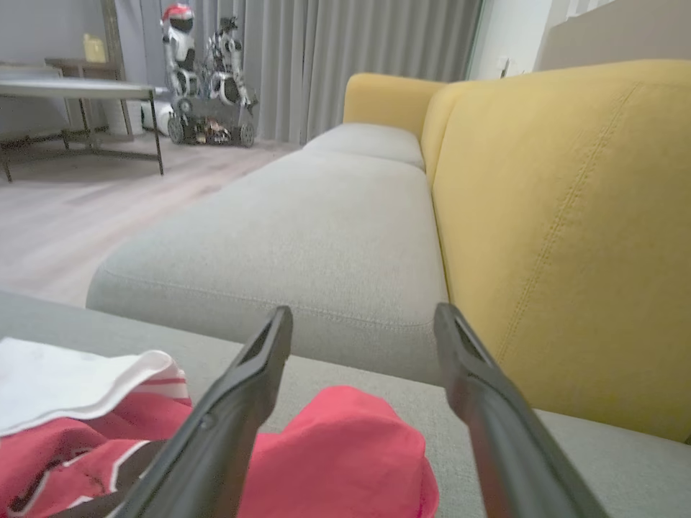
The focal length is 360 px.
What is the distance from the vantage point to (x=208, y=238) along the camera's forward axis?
1.937 feet

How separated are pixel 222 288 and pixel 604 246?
462 mm

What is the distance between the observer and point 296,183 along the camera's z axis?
91.4 centimetres

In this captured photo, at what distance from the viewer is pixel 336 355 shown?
1.571 feet

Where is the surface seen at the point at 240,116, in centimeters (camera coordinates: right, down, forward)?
(-89.0, -120.7, 315.5)

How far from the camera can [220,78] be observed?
3.083 meters

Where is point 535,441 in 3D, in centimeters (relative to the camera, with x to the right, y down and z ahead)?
(3.5, 3.3, 6.1)

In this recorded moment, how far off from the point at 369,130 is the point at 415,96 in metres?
0.530

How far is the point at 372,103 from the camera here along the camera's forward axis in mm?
2607

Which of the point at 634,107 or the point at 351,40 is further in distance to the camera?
the point at 351,40

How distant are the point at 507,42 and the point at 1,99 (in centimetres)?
273.1

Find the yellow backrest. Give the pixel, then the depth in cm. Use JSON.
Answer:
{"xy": [616, 216], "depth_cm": 32.0}

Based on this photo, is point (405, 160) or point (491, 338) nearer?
point (491, 338)

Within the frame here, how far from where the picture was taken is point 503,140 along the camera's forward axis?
53.6cm

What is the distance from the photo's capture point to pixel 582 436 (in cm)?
29.8

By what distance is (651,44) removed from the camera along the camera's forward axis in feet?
2.363

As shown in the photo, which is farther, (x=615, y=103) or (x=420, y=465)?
(x=615, y=103)

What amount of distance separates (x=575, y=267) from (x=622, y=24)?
874 mm
